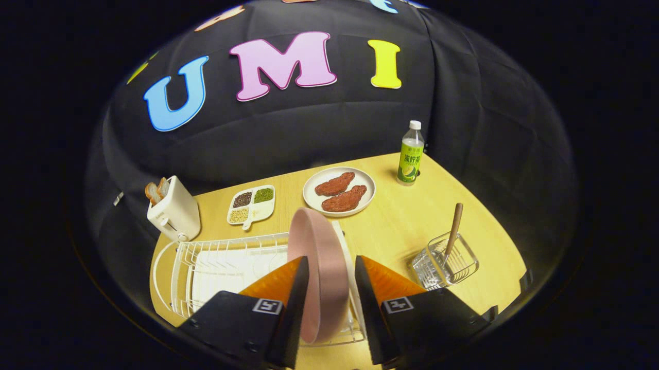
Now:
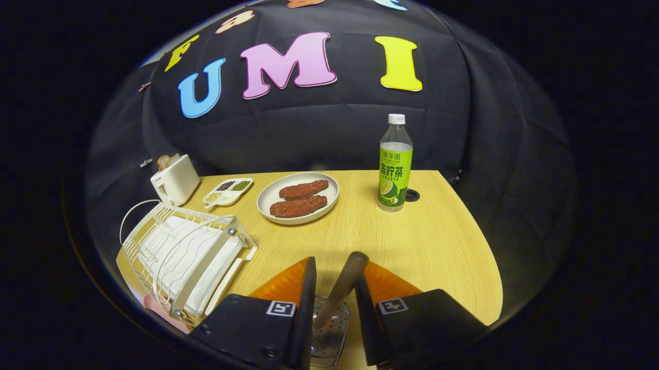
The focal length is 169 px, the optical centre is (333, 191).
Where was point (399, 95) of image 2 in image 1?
[384, 92]
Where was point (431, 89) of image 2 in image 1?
[406, 85]
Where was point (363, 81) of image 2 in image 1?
[357, 81]
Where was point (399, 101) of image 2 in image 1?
[384, 97]
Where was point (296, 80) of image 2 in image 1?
[298, 80]
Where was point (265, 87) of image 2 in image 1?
[264, 88]
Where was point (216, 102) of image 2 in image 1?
[200, 107]
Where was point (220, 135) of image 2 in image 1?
[209, 145]
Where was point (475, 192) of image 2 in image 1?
[443, 162]
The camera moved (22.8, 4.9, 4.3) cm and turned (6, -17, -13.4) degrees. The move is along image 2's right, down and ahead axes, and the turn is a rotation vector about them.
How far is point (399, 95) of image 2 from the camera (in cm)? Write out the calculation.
Same point in image 1: (384, 92)
Lens distortion: too large to triangulate
Depth by eye ≈ 44.4 cm
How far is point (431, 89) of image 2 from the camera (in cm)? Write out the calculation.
Same point in image 1: (406, 85)
Lens distortion: too large to triangulate
Depth by eye ≈ 41.2 cm
